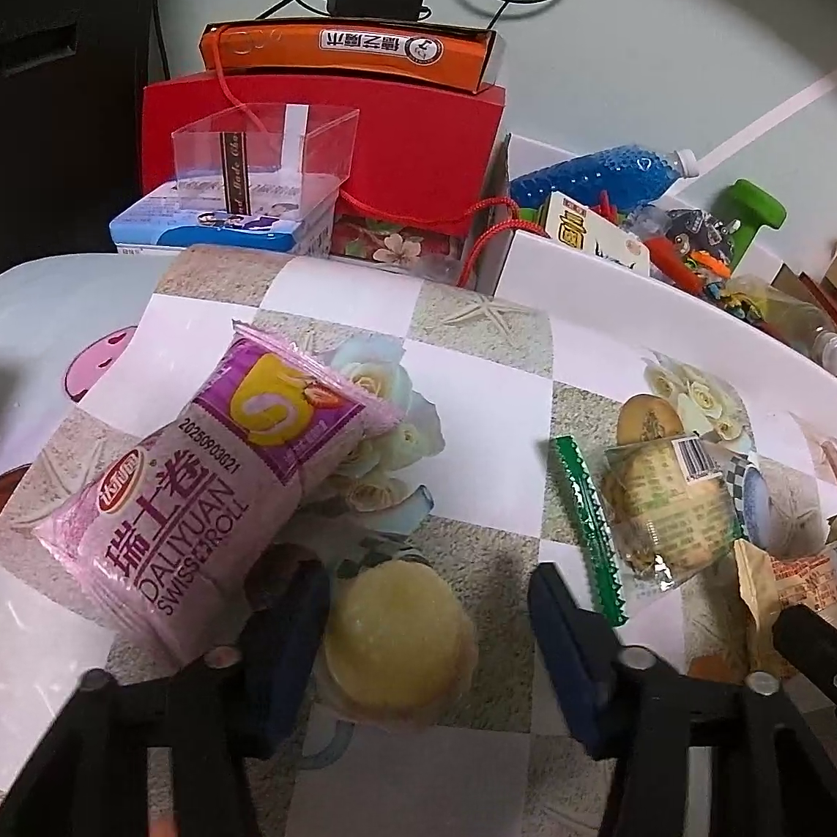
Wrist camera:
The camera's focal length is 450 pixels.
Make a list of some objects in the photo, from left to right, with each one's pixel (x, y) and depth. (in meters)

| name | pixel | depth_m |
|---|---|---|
| pink swiss roll package | [165, 540] | 0.089 |
| clear plastic box | [276, 160] | 0.201 |
| red box | [422, 154] | 0.270 |
| blue plastic bottle | [632, 176] | 0.343 |
| round yellow pastry | [644, 417] | 0.176 |
| clear wrapped cookie package | [651, 515] | 0.133 |

